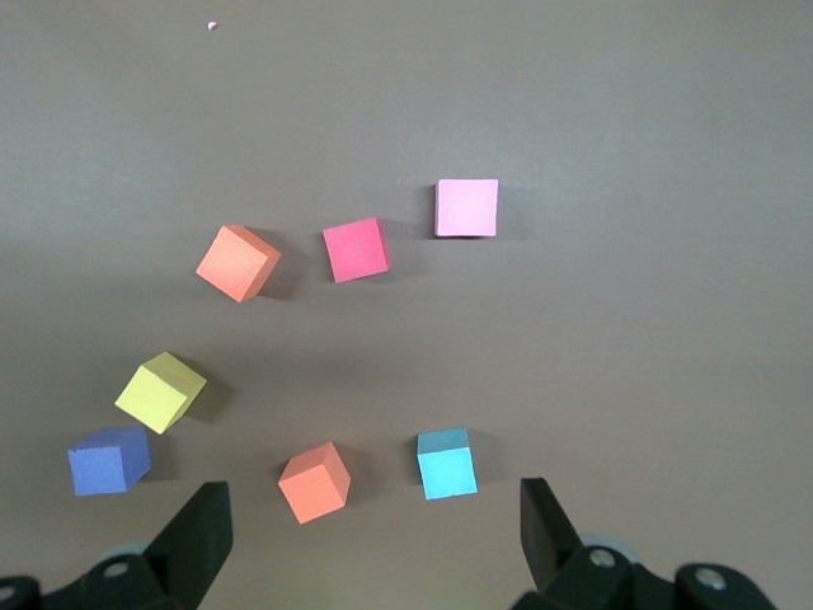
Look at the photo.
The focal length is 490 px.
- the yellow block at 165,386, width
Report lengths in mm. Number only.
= 69
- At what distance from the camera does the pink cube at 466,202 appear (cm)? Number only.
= 51.8
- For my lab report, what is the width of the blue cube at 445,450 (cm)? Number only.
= 6.2
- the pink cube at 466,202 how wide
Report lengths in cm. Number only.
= 6.3
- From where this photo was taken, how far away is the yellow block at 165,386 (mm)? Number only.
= 559
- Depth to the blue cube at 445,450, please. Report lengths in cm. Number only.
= 56.7
